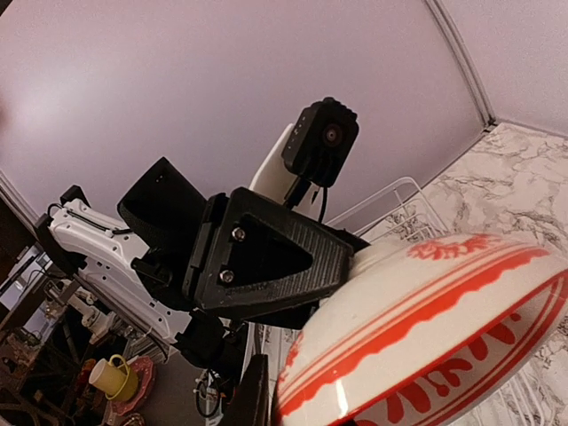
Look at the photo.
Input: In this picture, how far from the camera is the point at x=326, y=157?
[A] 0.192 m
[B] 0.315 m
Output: A
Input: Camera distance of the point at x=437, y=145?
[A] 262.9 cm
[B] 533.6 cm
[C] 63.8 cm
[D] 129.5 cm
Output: C
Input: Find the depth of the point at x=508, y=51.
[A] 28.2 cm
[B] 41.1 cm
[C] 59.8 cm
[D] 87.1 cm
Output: B
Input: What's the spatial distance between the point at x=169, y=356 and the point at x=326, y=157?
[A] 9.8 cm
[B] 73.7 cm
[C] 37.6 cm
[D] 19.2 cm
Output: B
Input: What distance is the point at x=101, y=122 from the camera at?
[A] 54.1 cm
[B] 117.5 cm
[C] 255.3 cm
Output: A
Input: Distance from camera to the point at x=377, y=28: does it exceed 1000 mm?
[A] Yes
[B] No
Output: B
